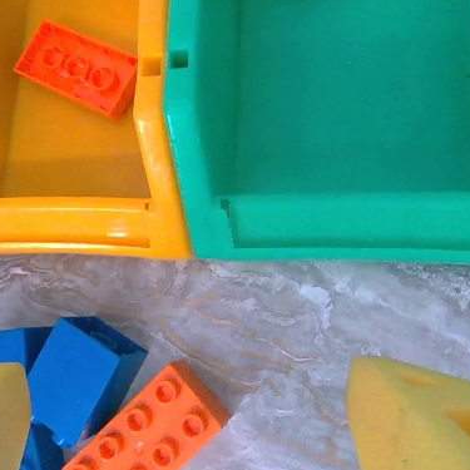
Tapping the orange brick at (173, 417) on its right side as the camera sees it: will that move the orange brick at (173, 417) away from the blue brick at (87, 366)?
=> No.
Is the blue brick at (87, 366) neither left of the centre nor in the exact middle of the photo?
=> No.
